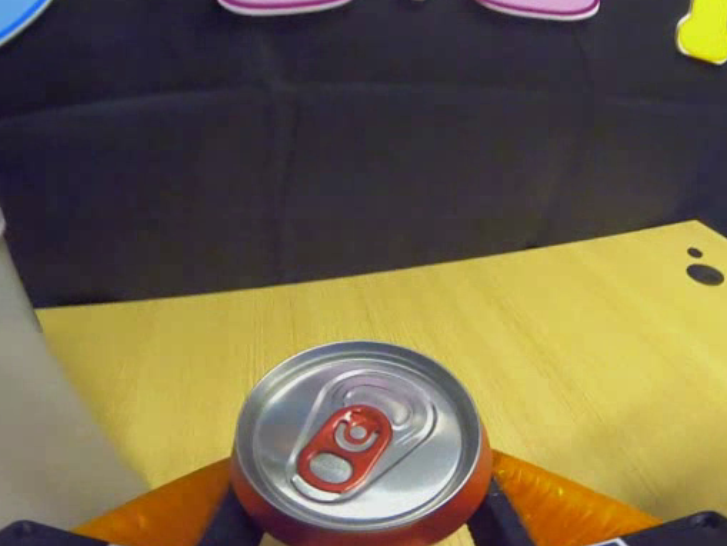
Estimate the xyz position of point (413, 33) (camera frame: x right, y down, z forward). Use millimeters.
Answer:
(42, -227, 333)

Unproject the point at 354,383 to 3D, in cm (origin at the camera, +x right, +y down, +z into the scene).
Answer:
(-0.2, 3.1, 11.0)

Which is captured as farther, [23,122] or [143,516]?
[23,122]

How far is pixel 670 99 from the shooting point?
427 millimetres

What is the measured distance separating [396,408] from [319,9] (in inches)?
13.24

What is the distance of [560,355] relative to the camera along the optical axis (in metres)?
0.40

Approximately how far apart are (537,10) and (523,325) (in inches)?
13.64

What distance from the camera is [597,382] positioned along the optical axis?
1.178 ft

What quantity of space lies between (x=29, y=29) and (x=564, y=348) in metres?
0.57

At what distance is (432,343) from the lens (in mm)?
422

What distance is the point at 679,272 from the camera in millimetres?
495

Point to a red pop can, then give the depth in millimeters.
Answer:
(362, 456), 98 millimeters

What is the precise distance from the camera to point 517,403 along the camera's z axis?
1.149ft

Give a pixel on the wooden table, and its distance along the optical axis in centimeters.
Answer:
(623, 375), 36.2 centimeters

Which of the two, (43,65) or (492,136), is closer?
(43,65)

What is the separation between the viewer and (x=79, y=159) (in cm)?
34.0

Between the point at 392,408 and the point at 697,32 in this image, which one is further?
the point at 697,32

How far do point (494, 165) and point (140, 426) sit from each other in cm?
44.2

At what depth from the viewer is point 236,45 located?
30.9 cm
